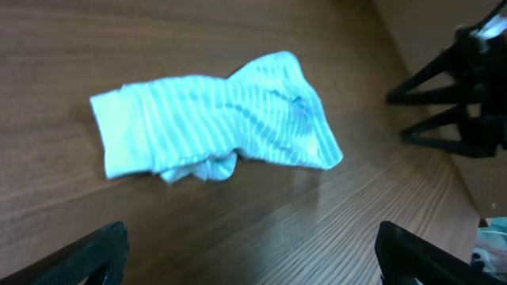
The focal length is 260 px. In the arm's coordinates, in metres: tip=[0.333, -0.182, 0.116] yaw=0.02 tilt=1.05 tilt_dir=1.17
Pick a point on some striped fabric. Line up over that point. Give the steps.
Striped fabric: pixel (180, 123)
Going straight down, the gripper lands at: (151, 249)
Error right in the picture ≈ -0.003 m
Error up in the picture ≈ 0.094 m
Picture right, in the arm's axes = (cos(yaw), sin(yaw)) = (cos(0.02), sin(0.02)) = (1.000, 0.020)
Picture up, in the arm's axes = (-sin(yaw), cos(yaw)) = (-0.020, 1.000)
Move = error right × picture right + error up × picture up = -0.003 × (1.000, 0.020) + 0.094 × (-0.020, 1.000) = (-0.005, 0.094) m
New position = tip + move = (0.333, -0.182) + (-0.005, 0.094) = (0.328, -0.088) m
Length of the move = √((-0.005)² + 0.094²) = 0.094 m
Lined up already (within 0.02 m)? 0.094 ≥ 0.02, so no
